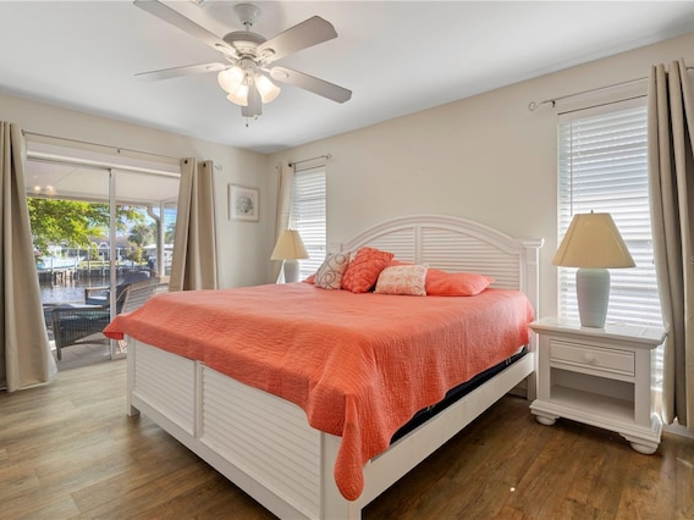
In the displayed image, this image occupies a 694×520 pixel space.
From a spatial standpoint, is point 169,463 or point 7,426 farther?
point 7,426

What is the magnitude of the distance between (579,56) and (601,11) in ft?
1.69

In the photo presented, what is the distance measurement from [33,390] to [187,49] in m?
2.90

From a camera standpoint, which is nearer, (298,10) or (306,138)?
(298,10)

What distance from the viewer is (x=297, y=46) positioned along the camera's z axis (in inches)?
75.5

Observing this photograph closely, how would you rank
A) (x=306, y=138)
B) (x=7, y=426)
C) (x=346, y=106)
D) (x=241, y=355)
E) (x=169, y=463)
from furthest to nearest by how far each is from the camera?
(x=306, y=138) > (x=346, y=106) > (x=7, y=426) > (x=169, y=463) > (x=241, y=355)

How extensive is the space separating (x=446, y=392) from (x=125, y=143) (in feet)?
12.6

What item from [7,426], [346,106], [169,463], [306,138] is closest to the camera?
[169,463]

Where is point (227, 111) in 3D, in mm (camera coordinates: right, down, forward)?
(-1122, -1396, 3597)

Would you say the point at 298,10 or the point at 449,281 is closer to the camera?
the point at 298,10

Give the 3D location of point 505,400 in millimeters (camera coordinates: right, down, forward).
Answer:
(1194, 1066, 2908)

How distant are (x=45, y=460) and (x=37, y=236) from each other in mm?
2288

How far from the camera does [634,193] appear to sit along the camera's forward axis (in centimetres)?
255

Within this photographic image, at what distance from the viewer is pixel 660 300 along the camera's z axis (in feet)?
7.60

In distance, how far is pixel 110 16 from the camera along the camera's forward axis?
215 centimetres

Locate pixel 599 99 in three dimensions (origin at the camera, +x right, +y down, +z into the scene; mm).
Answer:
(1737, -1106, 2658)

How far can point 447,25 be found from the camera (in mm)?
2258

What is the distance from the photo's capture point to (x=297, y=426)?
1480mm

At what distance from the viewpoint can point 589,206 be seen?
2.73m

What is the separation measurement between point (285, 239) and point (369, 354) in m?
2.84

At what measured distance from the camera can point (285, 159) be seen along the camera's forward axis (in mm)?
4949

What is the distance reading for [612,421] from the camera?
7.26 ft

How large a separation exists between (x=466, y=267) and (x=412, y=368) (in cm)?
188
